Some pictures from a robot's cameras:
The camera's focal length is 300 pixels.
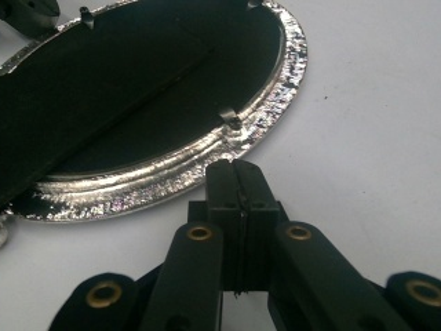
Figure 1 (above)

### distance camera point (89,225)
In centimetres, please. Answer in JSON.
{"answer_cm": 10.6}

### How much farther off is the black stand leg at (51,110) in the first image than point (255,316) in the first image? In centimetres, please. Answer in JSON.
{"answer_cm": 3.4}

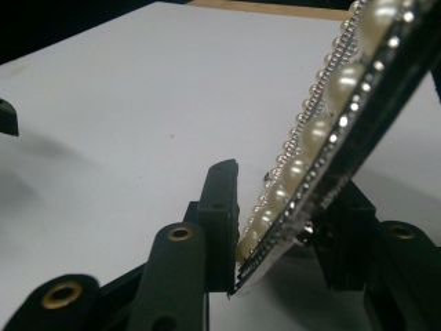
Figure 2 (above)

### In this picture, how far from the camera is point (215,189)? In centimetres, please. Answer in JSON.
{"answer_cm": 8.4}

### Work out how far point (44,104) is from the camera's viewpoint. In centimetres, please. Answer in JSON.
{"answer_cm": 29.5}

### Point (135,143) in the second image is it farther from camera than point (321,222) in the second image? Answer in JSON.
{"answer": true}

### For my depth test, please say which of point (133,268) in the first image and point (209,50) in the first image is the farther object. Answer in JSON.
{"answer": "point (209,50) in the first image"}

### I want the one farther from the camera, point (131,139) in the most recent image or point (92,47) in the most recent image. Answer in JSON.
{"answer": "point (92,47) in the most recent image"}

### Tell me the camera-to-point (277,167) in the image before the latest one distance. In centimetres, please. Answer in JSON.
{"answer_cm": 12.5}

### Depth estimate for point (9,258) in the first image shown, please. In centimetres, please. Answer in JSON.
{"answer_cm": 10.1}

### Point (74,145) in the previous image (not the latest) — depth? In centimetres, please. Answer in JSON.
{"answer_cm": 10.1}

